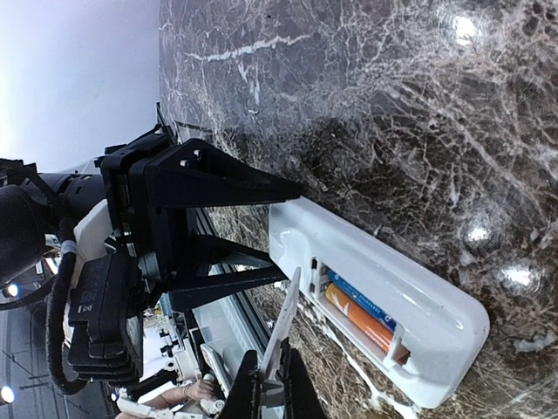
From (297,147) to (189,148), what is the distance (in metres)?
0.06

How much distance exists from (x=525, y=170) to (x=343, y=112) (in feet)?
0.26

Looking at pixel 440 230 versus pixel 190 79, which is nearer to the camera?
pixel 440 230

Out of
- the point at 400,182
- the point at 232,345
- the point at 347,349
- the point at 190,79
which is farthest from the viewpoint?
the point at 232,345

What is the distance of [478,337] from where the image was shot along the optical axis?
6.9 centimetres

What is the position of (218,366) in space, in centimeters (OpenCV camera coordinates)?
(-10.3, 30.6, 52.5)

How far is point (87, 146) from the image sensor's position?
62.4 cm

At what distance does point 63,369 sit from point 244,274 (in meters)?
0.12

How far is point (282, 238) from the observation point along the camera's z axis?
6.05 inches

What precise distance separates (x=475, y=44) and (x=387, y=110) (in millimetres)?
43

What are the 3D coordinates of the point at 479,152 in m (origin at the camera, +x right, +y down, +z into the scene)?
(0.062, -0.017, 0.073)

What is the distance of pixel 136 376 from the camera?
89mm

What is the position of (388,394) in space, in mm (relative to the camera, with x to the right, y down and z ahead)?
(62, 97, 128)

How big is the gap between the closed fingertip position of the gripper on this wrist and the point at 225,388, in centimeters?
51.1

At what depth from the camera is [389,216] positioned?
113 millimetres

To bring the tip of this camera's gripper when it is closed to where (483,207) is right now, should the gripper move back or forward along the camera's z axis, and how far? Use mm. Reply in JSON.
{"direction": "back", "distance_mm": 19}

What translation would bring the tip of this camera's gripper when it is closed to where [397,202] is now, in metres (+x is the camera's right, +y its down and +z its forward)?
(0.048, -0.055, 0.014)

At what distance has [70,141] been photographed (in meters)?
0.59

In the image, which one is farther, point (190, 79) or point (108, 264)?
point (190, 79)

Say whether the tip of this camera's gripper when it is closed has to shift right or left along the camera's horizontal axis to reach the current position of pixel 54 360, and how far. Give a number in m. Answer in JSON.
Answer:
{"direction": "left", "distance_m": 0.078}

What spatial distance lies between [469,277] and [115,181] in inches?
6.37

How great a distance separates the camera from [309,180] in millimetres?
159

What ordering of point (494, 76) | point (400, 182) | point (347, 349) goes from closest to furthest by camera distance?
point (494, 76), point (400, 182), point (347, 349)

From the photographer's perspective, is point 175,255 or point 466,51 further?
point 175,255

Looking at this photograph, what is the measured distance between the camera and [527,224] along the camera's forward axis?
2.45 inches

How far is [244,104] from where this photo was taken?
0.21m

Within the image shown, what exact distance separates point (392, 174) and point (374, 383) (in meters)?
0.11
